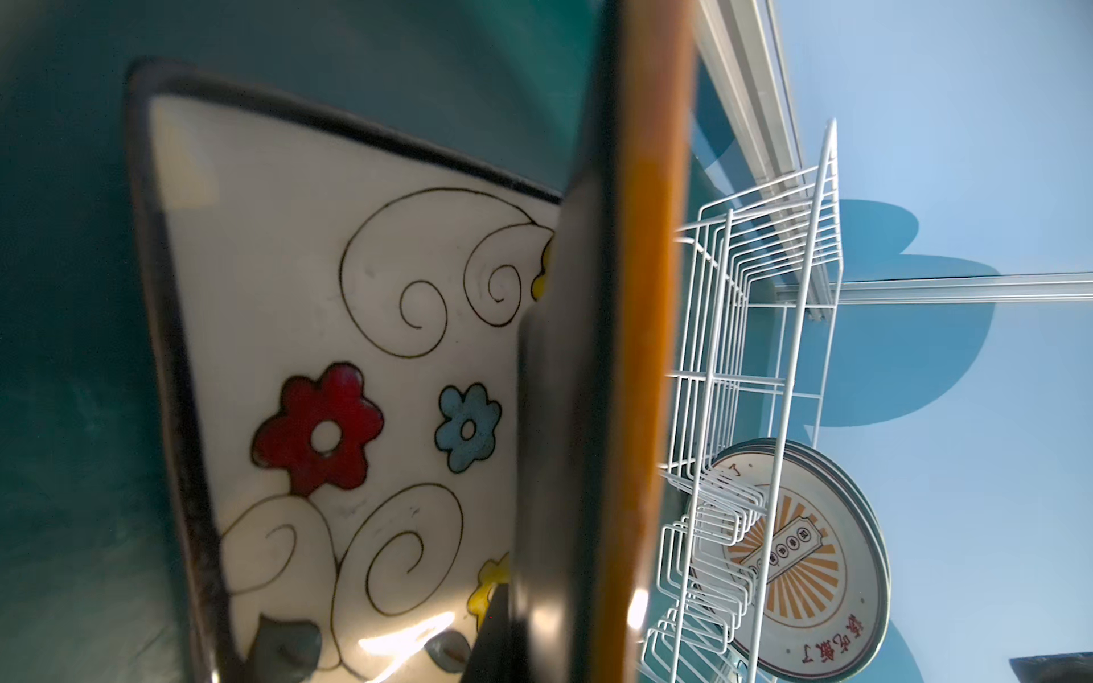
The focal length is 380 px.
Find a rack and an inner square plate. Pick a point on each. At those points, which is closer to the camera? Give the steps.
Rack: at (760, 238), depth ≈ 39.3 cm
Inner square plate: at (343, 254), depth ≈ 11.3 cm
Comparison: 11.3 < 39.3
Answer: inner square plate
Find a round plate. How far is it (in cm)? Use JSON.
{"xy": [825, 613], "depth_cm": 34.0}
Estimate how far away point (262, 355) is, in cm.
10.0
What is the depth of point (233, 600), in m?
0.09
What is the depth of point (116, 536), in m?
0.10
